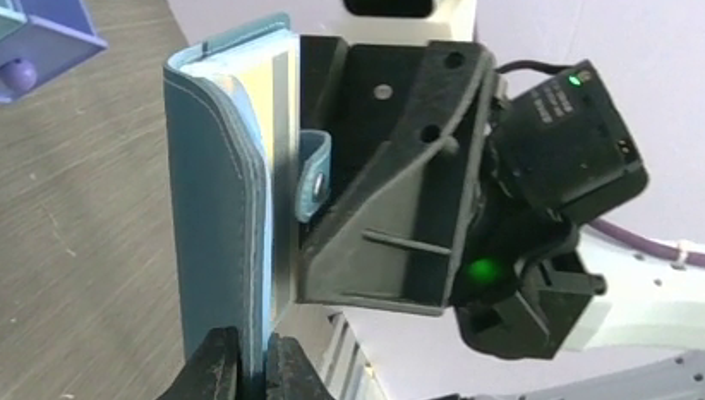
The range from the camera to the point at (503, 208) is 375 mm.
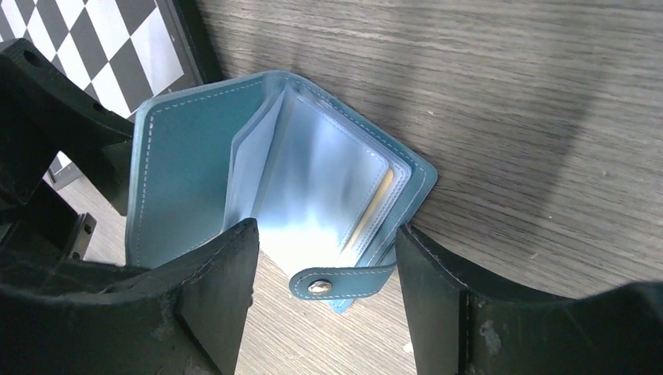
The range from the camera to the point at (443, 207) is 140 mm.
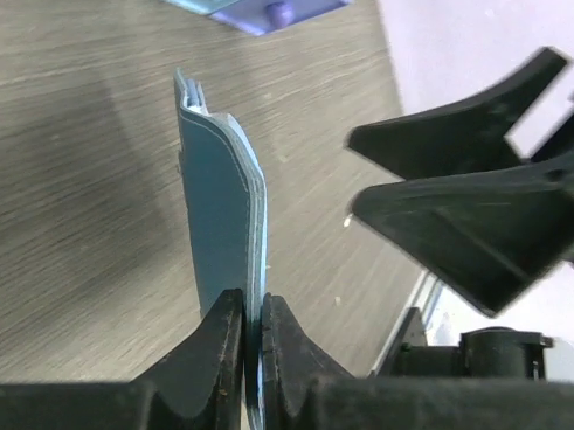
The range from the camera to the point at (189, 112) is 161 mm.
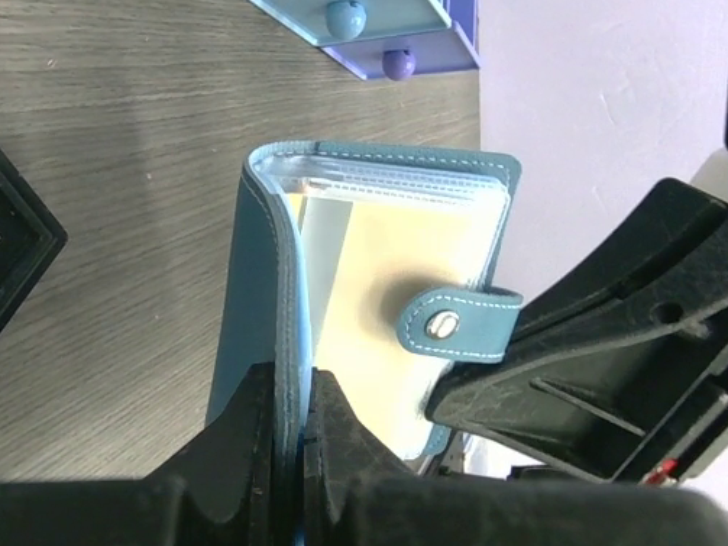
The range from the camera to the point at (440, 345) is 180 mm.
